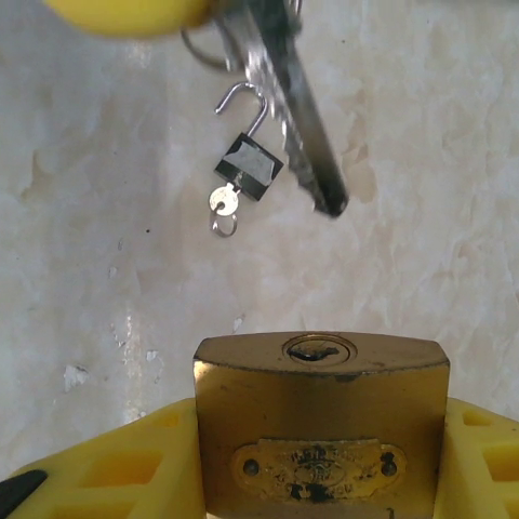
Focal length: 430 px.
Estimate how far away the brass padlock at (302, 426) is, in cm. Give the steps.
Real size ~ 4.5 cm
Edges: (199, 426), (442, 426)
Size in pixels = 442 - 199 = 243 px
Depth = focal length * real size / size in pixels = 430 * 4.5 / 243 = 8.0 cm
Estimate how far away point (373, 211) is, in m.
0.301
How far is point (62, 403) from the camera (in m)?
0.240
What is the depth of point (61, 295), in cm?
23.3
